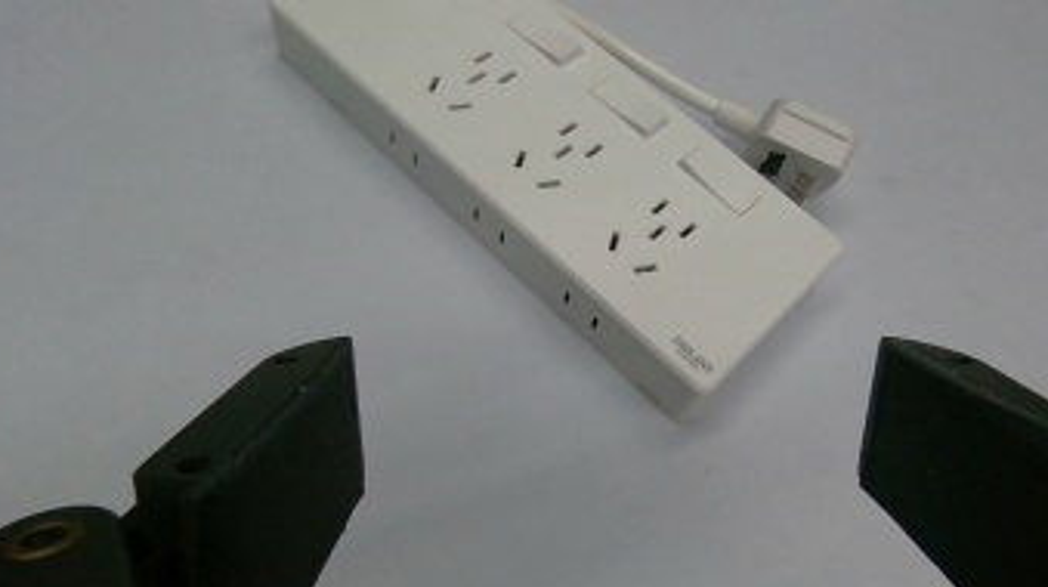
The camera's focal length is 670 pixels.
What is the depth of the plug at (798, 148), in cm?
25.1
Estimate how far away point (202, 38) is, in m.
0.26
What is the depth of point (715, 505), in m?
0.22
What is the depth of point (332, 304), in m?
0.22
